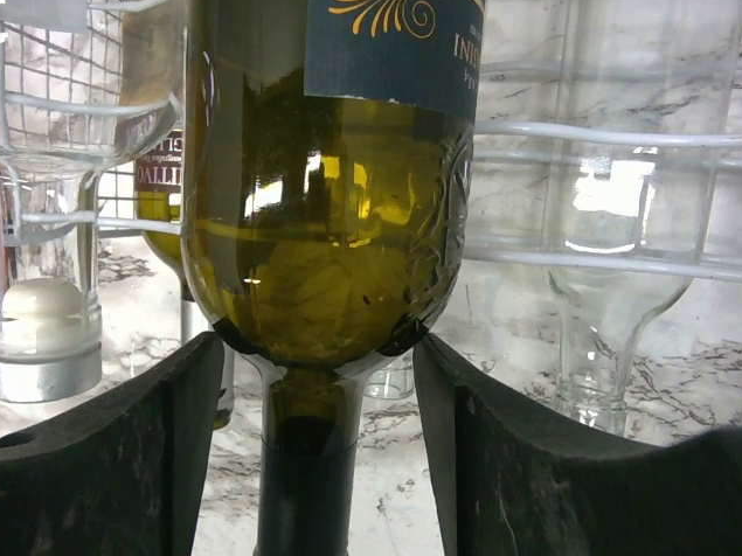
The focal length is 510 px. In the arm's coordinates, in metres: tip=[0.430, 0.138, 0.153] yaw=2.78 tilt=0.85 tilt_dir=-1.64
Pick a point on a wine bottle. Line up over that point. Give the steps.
Wine bottle: pixel (330, 106)
Going straight down, the gripper lands at: (320, 343)
Error right in the picture ≈ 0.018 m
Error up in the picture ≈ 0.057 m
Picture right, in the arm's axes = (cos(yaw), sin(yaw)) = (cos(2.78), sin(2.78)) = (-0.935, 0.354)
Picture up, in the arm's axes = (-sin(yaw), cos(yaw)) = (-0.354, -0.935)
Move = error right × picture right + error up × picture up = 0.018 × (-0.935, 0.354) + 0.057 × (-0.354, -0.935) = (-0.037, -0.047) m
New position = tip + move = (0.430, 0.138) + (-0.037, -0.047) = (0.393, 0.091) m
Distance to move = √((-0.037)² + (-0.047)²) = 0.060 m
Lined up already (within 0.02 m)? 0.060 ≥ 0.02, so no
